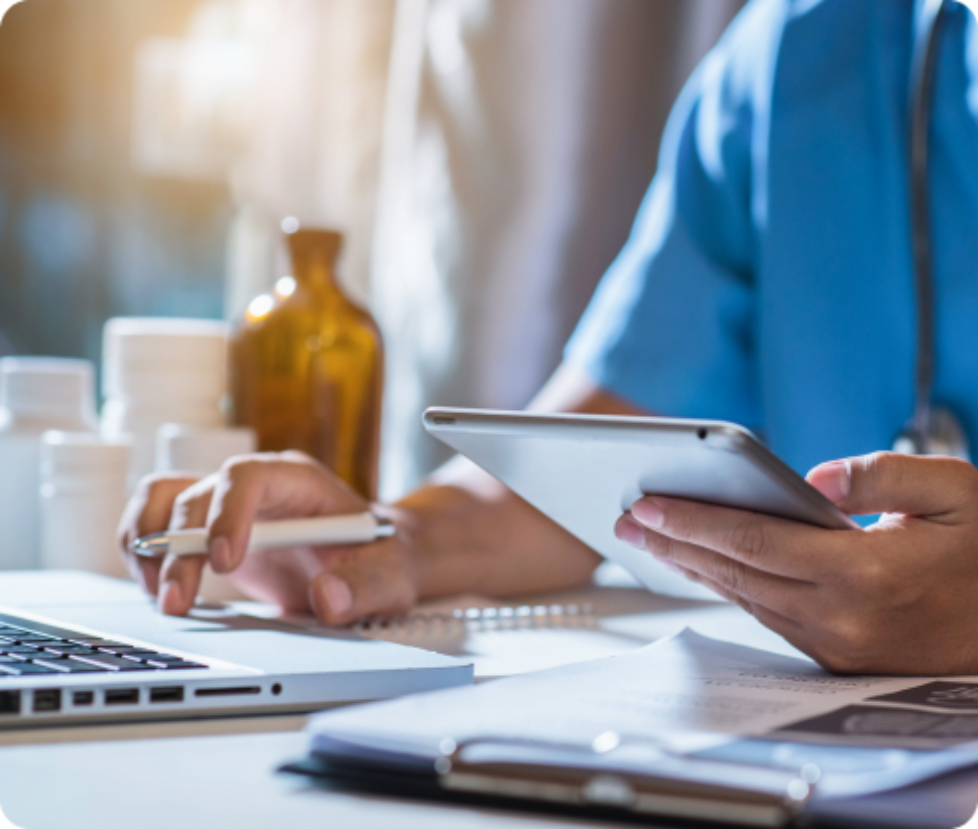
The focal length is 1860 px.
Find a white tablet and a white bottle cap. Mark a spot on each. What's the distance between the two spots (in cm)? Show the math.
White tablet: pixel (628, 473), depth ~ 76.6 cm
White bottle cap: pixel (164, 357), depth ~ 121.0 cm
Offset in the image plane ~ 27.5 cm
Depth offset = 121.0 - 76.6 = 44.4 cm
Total distance = sqrt(offset in the image plane**2 + depth offset**2) = sqrt(27.5**2 + 44.4**2) = 52.2 cm
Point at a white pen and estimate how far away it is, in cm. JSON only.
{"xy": [273, 535], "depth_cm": 93.4}
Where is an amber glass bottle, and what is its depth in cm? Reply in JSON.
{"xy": [311, 367], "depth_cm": 116.8}
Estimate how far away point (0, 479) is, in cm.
115.5
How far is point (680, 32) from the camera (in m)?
1.518
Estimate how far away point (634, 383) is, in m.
1.192
